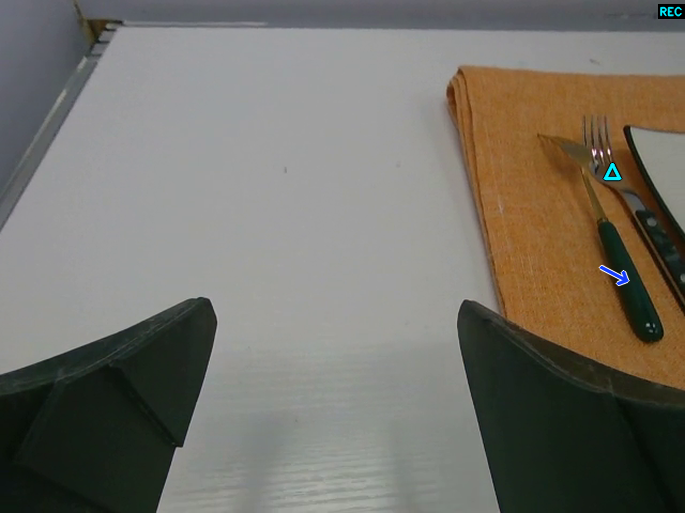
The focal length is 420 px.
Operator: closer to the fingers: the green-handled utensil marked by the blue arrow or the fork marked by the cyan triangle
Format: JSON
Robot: {"result": "green-handled utensil"}
